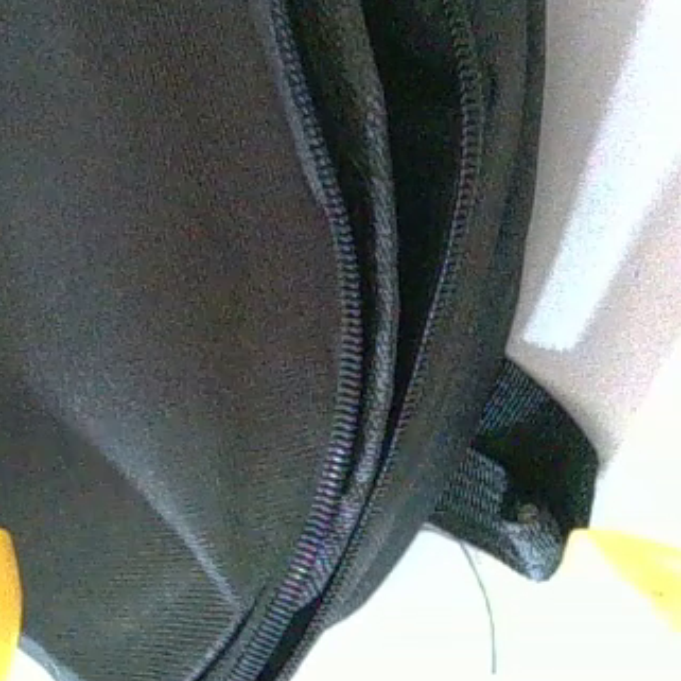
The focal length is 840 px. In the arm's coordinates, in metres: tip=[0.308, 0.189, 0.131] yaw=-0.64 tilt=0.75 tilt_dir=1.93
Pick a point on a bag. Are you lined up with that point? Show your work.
Bag: pixel (77, 111)
Spot straight below the gripper: (614, 391)
Error right in the picture ≈ -0.104 m
Error up in the picture ≈ 0.063 m
Picture right, in the arm's axes = (cos(yaw), sin(yaw)) = (cos(-0.64), sin(-0.64)) = (0.802, -0.597)
Picture up, in the arm's axes = (-sin(yaw), cos(yaw)) = (0.597, 0.802)
Move = error right * picture right + error up * picture up = -0.104 * (0.802, -0.597) + 0.063 * (0.597, 0.802) = (-0.046, 0.113) m
Goal = tip + move = (0.308, 0.189) + (-0.046, 0.113) = (0.262, 0.302) m
Distance to move = sqrt((-0.046)^2 + 0.113^2) = 0.122 m
Lined up (within 0.02 m)? 0.122 >= 0.02, so no
